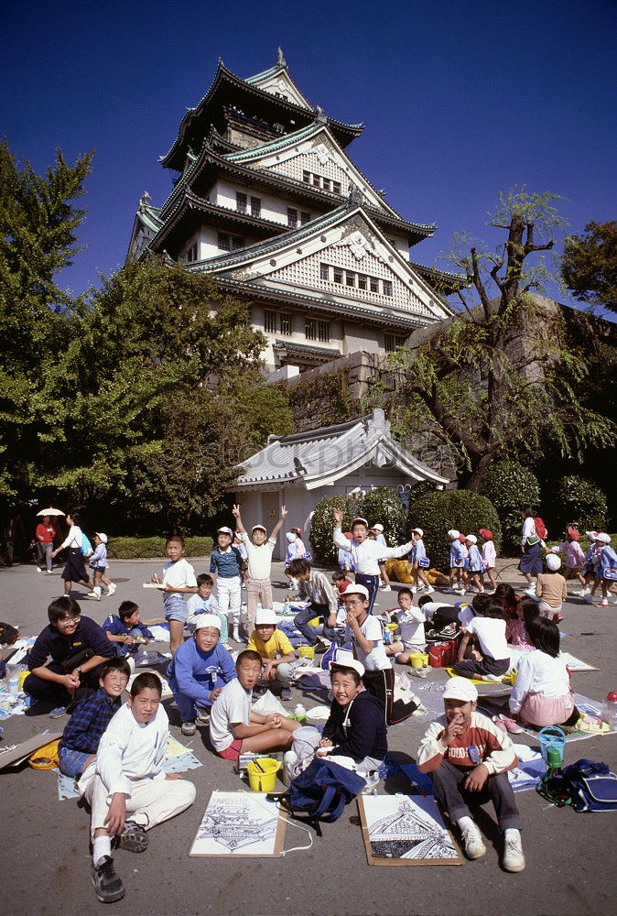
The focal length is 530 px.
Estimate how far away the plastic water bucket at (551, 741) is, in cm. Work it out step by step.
Edge pixels: (560, 727), (560, 764)
Real size ≈ 29.2 cm
Apparent size = 764 - 727 = 37 px
Depth = focal length × real size / apparent size = 530 × 29.2 / 37 = 418.3 cm
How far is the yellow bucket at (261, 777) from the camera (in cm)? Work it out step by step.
Edge pixels: (263, 756), (263, 792)
Real size ≈ 27.7 cm
Apparent size = 792 - 756 = 36 px
Depth = focal length × real size / apparent size = 530 × 27.7 / 36 = 407.8 cm
